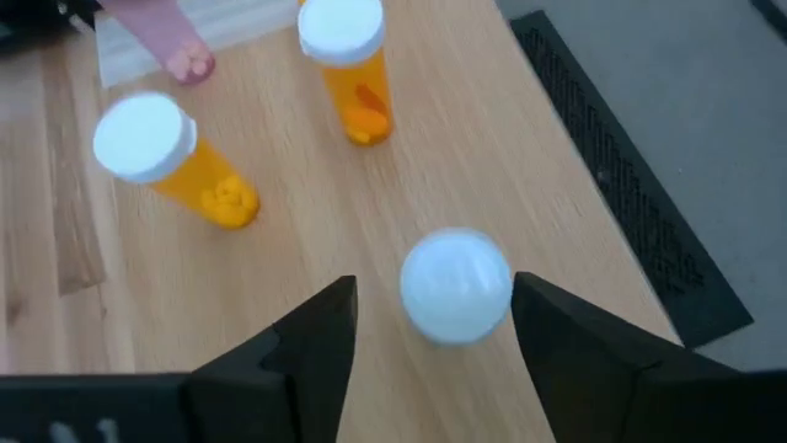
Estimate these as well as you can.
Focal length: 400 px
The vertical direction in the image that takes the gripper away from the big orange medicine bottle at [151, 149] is down.
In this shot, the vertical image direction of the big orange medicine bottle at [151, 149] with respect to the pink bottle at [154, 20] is down.
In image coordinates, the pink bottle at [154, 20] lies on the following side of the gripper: left.
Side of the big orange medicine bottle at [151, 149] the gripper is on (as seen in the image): right
